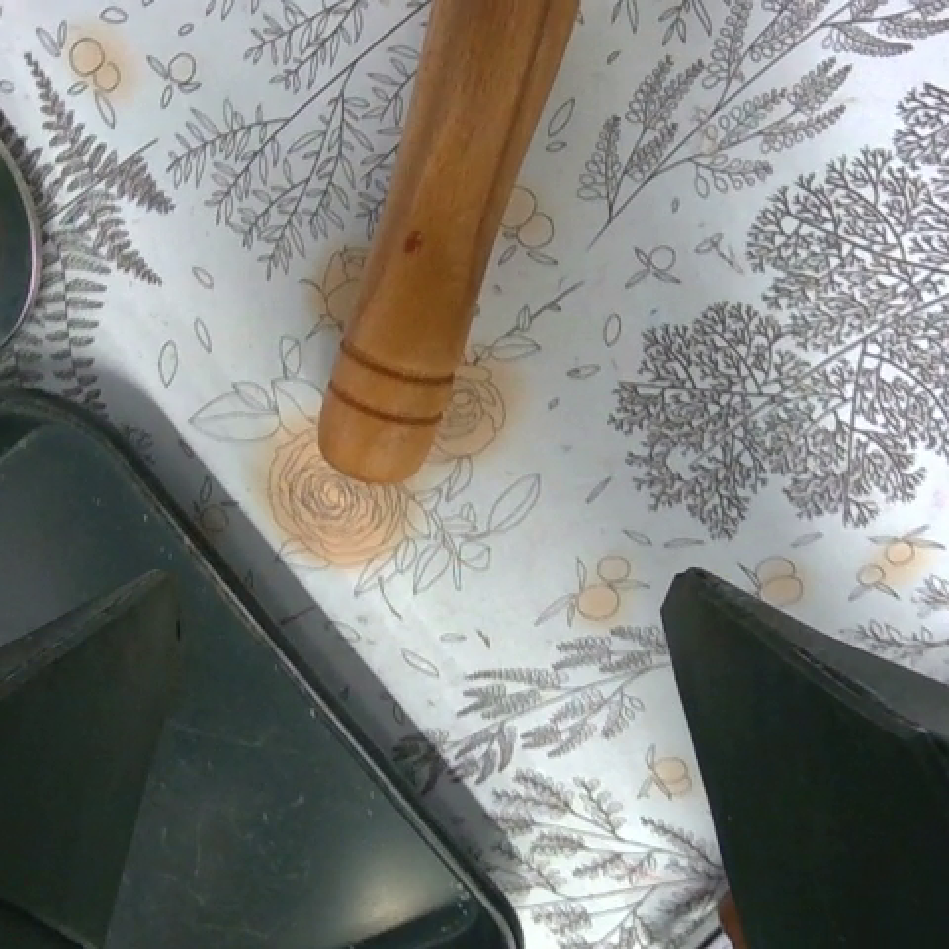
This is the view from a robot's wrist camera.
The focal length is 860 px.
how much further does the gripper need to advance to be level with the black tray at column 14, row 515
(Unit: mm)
Still 75 mm.

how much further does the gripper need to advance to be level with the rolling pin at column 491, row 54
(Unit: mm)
Still 89 mm.

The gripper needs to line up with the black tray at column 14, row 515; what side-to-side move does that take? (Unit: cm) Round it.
About 12 cm to the left.

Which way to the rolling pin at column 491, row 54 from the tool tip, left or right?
For the rolling pin at column 491, row 54, it's right.

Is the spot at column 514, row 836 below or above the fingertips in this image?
The spot at column 514, row 836 appears below the fingertips in the image.

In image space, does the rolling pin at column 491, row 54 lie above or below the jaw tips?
In the photo, the rolling pin at column 491, row 54 is above the jaw tips.

